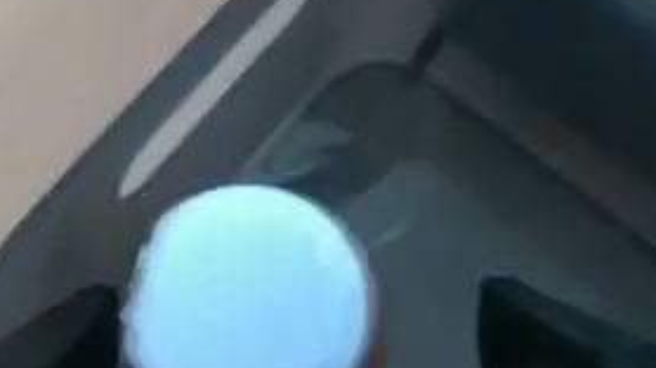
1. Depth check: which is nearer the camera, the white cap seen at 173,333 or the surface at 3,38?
the white cap seen at 173,333
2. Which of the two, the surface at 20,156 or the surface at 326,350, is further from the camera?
the surface at 20,156
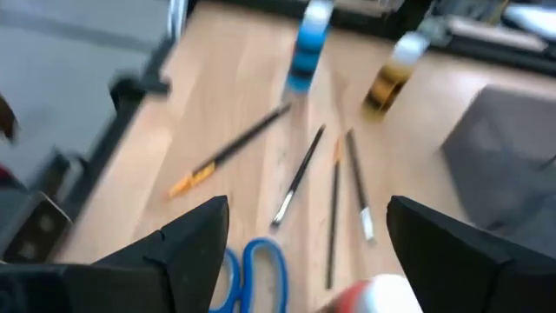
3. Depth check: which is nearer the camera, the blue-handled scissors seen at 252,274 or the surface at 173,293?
the surface at 173,293
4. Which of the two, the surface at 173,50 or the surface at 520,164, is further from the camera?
the surface at 173,50
